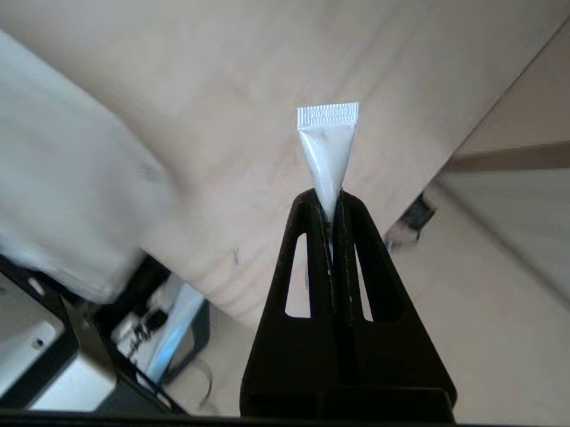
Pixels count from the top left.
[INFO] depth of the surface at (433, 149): 25 cm
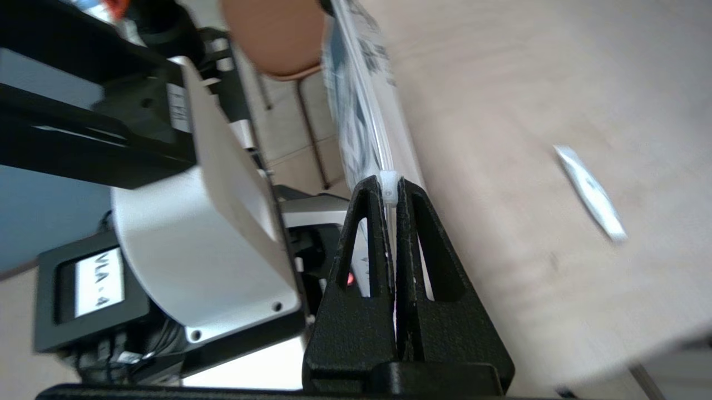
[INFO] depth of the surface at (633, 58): 30 cm
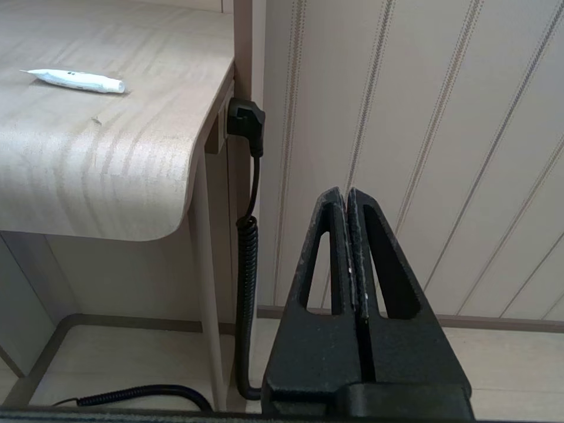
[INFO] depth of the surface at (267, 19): 50 cm
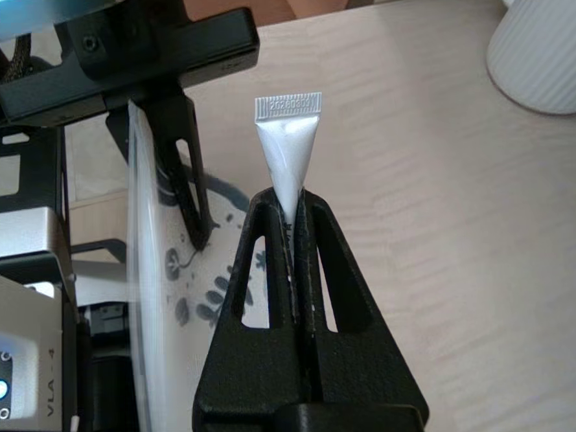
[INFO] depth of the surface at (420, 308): 26 cm
